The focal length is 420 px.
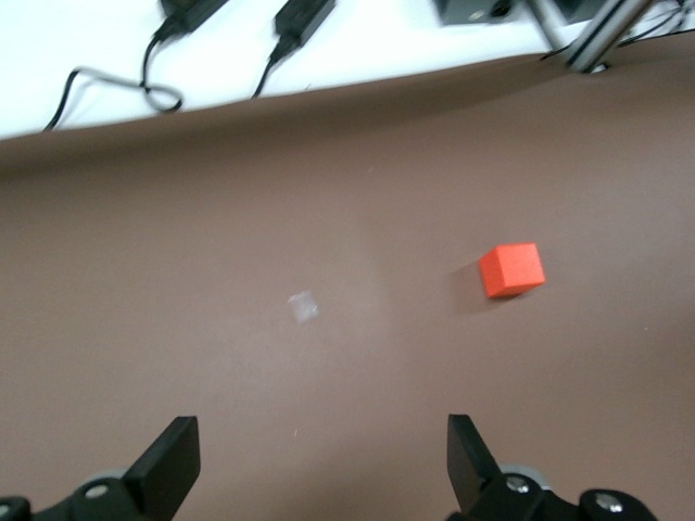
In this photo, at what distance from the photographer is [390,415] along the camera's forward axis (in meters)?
0.448

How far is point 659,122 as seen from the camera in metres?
0.634

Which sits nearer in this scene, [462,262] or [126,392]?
[126,392]

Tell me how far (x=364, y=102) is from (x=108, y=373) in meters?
0.442

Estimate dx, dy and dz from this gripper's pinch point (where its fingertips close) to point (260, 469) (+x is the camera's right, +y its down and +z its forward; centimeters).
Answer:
(-7.9, 14.0, 24.9)

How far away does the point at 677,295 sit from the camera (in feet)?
1.800

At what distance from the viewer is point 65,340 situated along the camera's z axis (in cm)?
42.1

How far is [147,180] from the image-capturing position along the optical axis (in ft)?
1.583

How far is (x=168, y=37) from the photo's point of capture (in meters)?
0.542

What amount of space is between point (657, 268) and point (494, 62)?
36.8 centimetres

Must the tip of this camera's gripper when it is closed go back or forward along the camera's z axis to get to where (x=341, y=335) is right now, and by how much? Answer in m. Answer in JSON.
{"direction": "forward", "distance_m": 0.301}

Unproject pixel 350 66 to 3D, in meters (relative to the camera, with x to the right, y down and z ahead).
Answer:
(-0.001, -0.272, 0.575)

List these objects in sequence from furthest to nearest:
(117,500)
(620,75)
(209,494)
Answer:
1. (620,75)
2. (209,494)
3. (117,500)

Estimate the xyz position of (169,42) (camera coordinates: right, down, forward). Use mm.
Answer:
(-234, -288, 541)

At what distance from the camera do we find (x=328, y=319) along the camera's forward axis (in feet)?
1.537

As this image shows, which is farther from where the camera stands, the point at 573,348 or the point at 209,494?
the point at 573,348

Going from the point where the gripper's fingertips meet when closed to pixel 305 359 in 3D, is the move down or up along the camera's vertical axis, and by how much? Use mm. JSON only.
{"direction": "down", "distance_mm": 39}

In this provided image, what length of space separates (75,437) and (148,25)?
0.498 meters

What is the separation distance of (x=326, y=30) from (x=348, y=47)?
0.040m

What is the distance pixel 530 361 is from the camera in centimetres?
49.0

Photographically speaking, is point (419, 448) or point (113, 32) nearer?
point (419, 448)

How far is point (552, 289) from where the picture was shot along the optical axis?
523 mm

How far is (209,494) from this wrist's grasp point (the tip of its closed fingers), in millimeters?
311

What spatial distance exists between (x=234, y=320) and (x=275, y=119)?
0.848ft

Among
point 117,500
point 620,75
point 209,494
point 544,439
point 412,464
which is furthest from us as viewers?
point 620,75

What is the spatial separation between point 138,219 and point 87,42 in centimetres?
25.0

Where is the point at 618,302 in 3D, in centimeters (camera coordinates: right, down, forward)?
(34.1, 4.7, 53.3)
